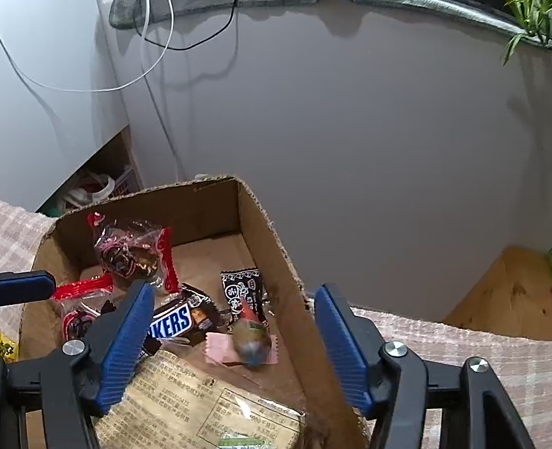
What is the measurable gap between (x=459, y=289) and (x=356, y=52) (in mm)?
652

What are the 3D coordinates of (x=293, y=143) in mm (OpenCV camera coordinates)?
(35, -156, 589)

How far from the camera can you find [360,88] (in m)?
0.470

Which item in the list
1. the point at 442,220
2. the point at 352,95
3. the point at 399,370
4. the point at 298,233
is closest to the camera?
the point at 399,370

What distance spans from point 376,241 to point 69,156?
70.5 cm

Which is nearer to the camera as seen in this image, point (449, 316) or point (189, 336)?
point (189, 336)

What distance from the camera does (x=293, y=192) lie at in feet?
2.214

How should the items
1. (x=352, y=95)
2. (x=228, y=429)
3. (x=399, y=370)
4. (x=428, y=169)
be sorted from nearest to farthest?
(x=399, y=370) < (x=228, y=429) < (x=352, y=95) < (x=428, y=169)

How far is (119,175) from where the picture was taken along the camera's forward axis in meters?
0.742

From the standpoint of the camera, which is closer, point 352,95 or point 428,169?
point 352,95

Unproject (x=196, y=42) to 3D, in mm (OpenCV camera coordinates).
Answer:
(-137, -337, 486)

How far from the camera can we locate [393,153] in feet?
1.746

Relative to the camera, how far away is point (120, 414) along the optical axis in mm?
134

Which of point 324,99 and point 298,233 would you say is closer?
point 324,99

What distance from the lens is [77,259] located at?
0.230m

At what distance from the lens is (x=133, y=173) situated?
0.783 m

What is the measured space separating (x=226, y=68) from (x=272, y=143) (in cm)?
17.5

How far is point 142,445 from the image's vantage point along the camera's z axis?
0.123 m

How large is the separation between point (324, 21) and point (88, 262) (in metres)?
0.463

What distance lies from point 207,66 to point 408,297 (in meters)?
0.765

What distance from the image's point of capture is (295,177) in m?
0.647

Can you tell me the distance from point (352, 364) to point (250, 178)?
2.049 ft

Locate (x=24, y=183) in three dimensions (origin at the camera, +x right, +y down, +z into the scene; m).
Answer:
(-0.462, -0.071, 0.428)
